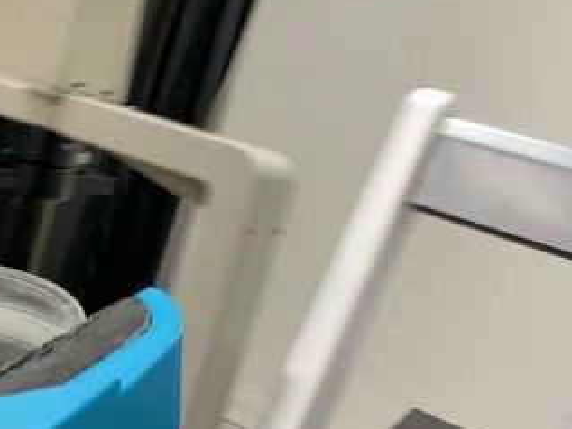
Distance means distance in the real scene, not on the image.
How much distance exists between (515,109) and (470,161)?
0.665 metres

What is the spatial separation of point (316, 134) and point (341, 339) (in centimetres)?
75.6

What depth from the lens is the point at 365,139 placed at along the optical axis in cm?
109.8

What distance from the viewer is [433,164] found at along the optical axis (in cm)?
40.6

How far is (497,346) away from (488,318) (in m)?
0.037

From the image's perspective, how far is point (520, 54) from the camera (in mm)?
1025

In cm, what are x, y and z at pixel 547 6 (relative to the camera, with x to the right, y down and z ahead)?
(31.4, -25.1, 101.3)

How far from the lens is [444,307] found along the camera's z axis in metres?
1.062

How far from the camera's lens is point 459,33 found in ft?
3.451

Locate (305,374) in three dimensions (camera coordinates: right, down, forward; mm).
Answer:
(9, 75, 382)

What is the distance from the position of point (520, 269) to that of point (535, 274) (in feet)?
0.058

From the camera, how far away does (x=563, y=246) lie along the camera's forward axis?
0.375 m

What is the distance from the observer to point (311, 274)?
3.677 feet

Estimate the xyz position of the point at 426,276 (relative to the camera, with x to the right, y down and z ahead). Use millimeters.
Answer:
(182, 81, 1070)

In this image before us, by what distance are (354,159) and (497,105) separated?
0.192m

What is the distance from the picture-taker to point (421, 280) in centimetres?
107.3

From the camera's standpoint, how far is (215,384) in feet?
1.167
